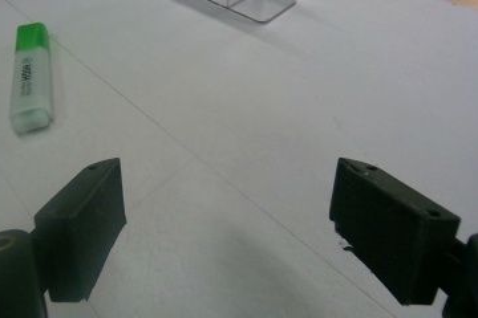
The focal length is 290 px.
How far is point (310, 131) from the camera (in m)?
0.189
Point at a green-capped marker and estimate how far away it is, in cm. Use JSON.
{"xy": [31, 100], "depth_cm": 18.9}
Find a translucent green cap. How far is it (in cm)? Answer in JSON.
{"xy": [32, 37], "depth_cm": 23.3}
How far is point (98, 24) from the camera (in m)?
0.268
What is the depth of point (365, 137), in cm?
18.7
